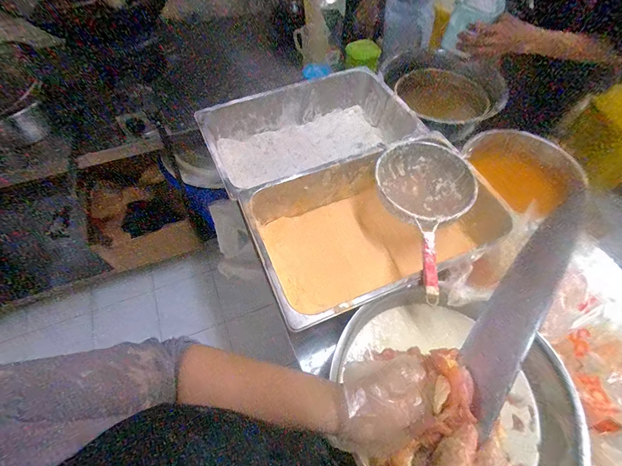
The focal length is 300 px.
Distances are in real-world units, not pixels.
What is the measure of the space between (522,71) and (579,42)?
0.135 metres

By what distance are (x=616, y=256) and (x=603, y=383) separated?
1706 millimetres

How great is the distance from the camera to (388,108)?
89.8cm

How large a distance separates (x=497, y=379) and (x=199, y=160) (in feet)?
3.414

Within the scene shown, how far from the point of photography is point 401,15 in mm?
993

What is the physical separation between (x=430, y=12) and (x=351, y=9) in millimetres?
247

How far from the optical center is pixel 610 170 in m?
1.554

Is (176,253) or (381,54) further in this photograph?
(176,253)

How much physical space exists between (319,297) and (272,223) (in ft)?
0.694

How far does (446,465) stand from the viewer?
23.9cm

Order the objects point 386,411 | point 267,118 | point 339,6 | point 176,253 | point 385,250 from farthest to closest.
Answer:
point 176,253, point 339,6, point 267,118, point 385,250, point 386,411

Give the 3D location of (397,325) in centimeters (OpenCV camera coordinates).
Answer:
(17.2, 18.3, 59.9)

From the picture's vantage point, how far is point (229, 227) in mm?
1210

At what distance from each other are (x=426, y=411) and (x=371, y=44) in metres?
1.079

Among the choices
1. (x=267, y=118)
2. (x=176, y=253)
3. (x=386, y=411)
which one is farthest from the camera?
(x=176, y=253)

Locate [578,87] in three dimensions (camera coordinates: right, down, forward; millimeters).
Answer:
(757, -413, 873)

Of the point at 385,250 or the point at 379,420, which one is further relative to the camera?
the point at 385,250

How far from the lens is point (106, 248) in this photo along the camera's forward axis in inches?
49.22

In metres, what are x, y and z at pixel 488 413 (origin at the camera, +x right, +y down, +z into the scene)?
(0.150, 0.152, 0.254)

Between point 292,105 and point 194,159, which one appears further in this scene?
point 194,159

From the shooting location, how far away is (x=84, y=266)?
1.233 m

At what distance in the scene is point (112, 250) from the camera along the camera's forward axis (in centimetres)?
125.1

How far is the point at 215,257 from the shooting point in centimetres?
126.8
